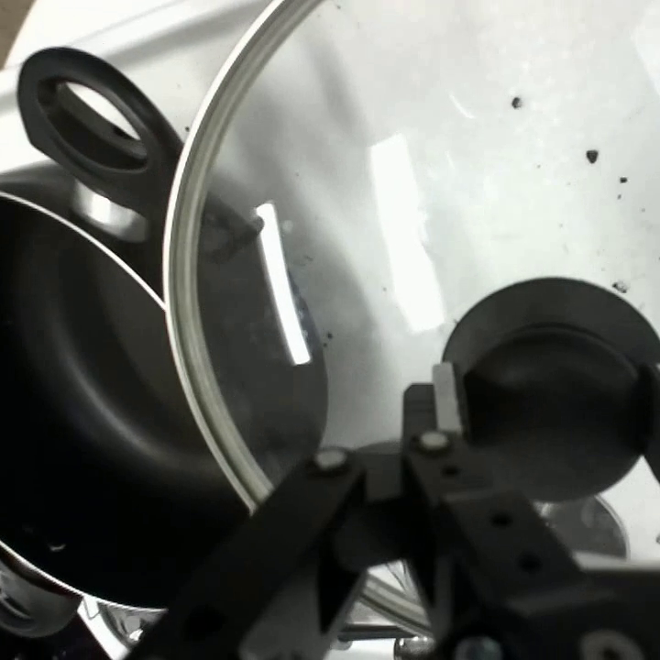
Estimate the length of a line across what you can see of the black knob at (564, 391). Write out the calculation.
True size ≈ 5.5 cm
Edge pixels: (531, 280), (594, 493)
Size in pixels = √((594 − 531)² + (493 − 280)²) = 222 px
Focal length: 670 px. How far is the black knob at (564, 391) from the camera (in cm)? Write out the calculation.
Depth = focal length × true size ÷ size in pixels = 670 × 5.5 ÷ 222 = 16.6 cm
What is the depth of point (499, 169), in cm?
29.9
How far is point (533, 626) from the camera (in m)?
0.077
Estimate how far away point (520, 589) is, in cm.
8.4
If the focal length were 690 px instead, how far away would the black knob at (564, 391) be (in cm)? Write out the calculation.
Depth = focal length × true size ÷ size in pixels = 690 × 5.5 ÷ 222 = 17.1 cm
